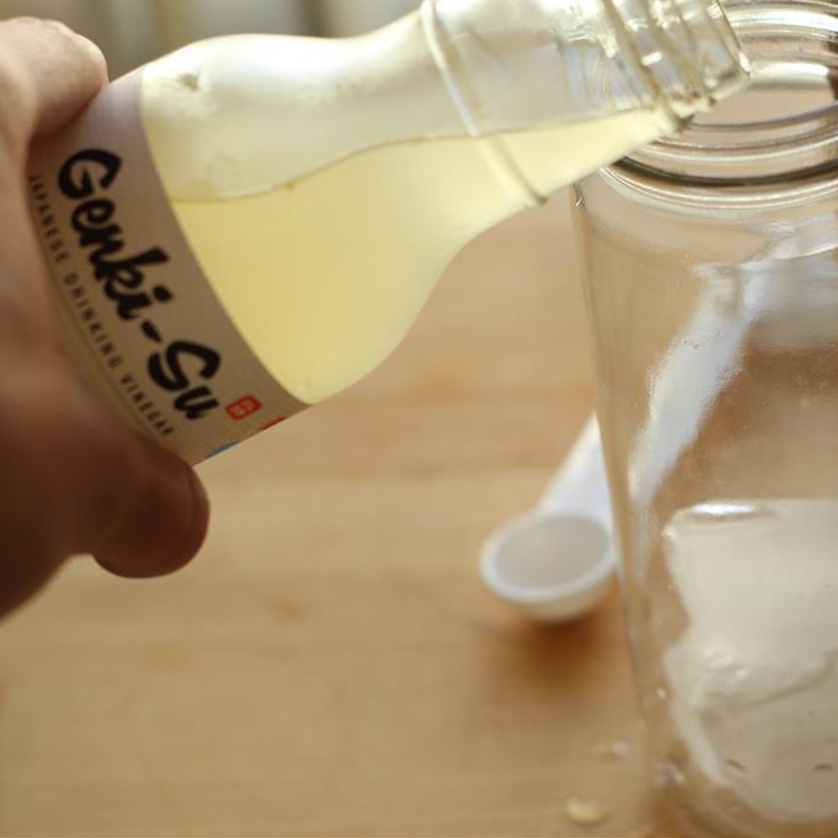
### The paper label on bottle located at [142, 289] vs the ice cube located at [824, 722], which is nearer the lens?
the paper label on bottle

